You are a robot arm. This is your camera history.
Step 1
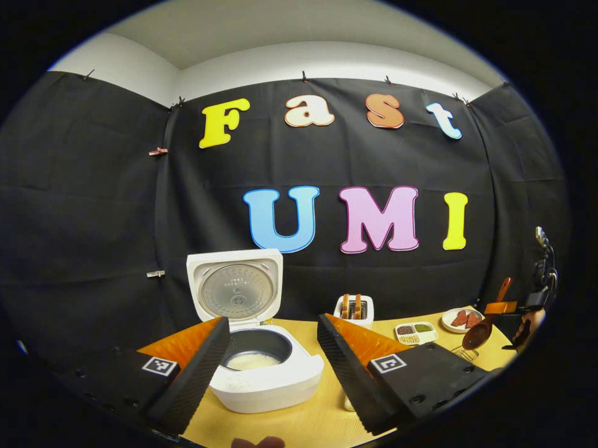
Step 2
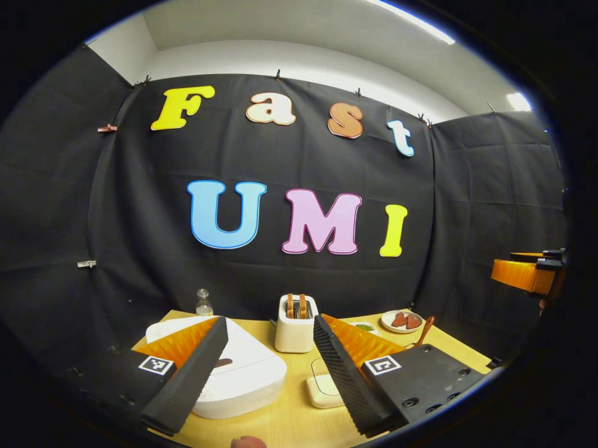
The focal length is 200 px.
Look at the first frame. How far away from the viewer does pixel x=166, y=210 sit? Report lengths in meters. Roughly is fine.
Somewhere near 0.84m.

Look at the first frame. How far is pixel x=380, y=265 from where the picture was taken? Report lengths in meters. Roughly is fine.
Maybe 0.77m.

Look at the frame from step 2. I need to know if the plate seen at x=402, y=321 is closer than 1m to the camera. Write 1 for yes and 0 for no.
1

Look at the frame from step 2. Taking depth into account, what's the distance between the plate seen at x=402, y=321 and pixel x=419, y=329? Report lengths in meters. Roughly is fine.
Around 0.09m.

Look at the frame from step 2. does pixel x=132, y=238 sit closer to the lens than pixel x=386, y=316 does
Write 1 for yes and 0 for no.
1

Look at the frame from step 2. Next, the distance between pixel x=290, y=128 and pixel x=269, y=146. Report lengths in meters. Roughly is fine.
Best guess: 0.15m.

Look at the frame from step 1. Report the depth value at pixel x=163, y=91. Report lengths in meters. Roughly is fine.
Maybe 0.80m.

